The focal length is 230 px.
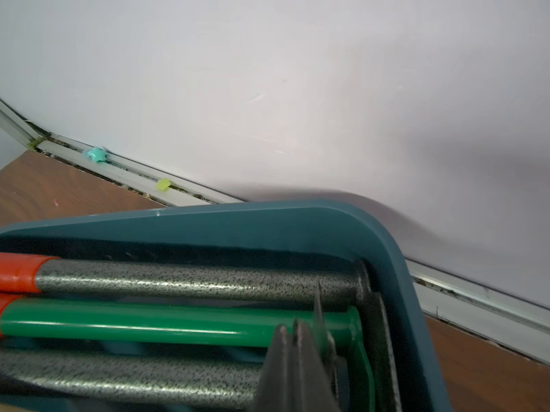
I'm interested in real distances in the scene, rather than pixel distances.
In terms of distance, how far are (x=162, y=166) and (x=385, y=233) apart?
0.27 meters

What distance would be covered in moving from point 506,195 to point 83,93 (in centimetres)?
36.2

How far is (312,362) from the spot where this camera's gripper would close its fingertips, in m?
0.02

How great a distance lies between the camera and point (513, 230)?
119 mm

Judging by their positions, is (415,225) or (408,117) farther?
(415,225)

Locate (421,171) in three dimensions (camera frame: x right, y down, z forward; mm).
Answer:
(79, -17, 121)

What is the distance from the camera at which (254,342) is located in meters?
0.14

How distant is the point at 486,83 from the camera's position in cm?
8.2

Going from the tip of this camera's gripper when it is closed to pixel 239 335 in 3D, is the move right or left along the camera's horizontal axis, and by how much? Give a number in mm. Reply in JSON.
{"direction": "left", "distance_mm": 26}

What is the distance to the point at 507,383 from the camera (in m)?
0.14

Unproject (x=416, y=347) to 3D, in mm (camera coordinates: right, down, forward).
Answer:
(64, 60, 102)

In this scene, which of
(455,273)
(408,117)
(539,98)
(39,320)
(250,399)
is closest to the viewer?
(539,98)

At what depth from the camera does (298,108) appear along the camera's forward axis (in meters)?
0.13

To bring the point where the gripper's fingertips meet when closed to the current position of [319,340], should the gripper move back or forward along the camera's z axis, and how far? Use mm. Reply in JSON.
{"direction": "forward", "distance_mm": 34}

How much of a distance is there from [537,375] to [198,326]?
217 mm

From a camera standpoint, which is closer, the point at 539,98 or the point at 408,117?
the point at 539,98

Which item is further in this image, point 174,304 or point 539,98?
point 174,304

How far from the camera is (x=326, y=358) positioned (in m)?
0.12

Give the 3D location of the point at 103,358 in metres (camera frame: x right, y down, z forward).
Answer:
(-0.102, 0.085, 0.141)

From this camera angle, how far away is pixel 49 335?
0.15 metres

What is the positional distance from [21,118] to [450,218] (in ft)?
2.17

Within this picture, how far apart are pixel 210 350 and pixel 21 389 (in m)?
0.10

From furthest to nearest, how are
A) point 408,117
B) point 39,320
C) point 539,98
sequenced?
point 39,320, point 408,117, point 539,98

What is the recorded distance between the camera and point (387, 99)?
104mm

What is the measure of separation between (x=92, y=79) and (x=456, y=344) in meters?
0.36

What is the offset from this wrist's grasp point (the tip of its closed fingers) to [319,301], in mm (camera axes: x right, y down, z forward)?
(24, 7, 53)

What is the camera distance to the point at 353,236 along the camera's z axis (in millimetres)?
152
